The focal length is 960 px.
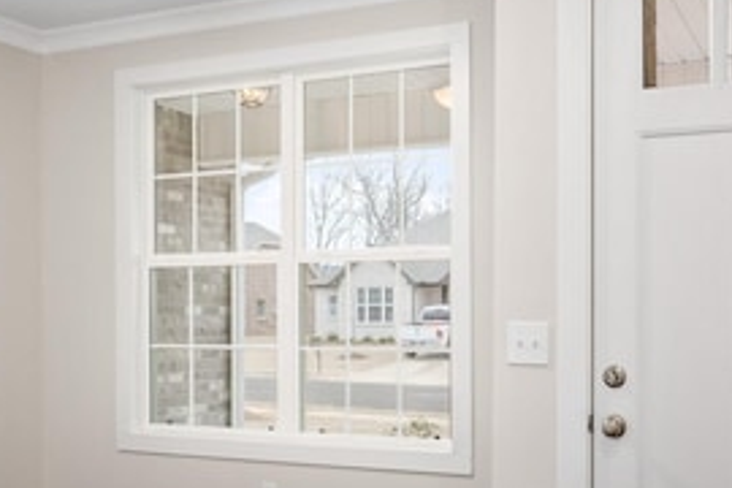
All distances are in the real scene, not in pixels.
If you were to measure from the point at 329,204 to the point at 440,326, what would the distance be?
0.82m

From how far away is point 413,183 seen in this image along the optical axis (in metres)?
4.44

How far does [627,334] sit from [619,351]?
2.0 inches

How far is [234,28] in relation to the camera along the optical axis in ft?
15.8

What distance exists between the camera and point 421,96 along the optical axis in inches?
175

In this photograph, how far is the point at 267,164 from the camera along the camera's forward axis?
15.7 ft

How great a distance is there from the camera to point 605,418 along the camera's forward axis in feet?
8.63

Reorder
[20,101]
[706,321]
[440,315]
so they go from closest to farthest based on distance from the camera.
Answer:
[706,321]
[440,315]
[20,101]

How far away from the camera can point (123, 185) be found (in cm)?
502

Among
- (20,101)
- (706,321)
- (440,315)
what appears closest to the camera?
(706,321)

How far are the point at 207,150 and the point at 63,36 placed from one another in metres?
1.01

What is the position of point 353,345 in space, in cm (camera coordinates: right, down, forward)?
(-5, 48, 450)

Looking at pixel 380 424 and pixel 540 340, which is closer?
pixel 540 340

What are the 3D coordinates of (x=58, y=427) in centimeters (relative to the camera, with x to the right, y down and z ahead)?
(-164, 98, 512)

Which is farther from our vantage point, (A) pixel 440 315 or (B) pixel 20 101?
(B) pixel 20 101

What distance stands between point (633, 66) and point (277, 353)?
254 cm

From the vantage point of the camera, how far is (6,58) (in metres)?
5.11

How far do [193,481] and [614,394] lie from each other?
8.86 ft

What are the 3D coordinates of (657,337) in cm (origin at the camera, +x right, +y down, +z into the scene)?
(80, 26, 260)

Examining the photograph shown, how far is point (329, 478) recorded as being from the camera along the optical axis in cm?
438

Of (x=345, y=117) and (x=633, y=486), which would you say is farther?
(x=345, y=117)

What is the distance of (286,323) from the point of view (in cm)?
465

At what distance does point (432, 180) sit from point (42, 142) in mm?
2246
